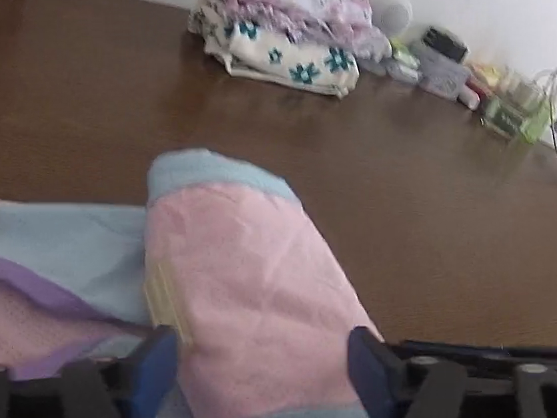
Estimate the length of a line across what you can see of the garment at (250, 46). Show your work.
Actual size ≈ 19.9 cm
Edge pixels: (189, 21), (351, 88)
Size in the image = sqrt((351 - 189)^2 + (88 - 21)^2) = 175 px
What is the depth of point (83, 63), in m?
0.383
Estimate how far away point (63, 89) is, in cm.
33.7
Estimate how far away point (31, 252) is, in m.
0.204
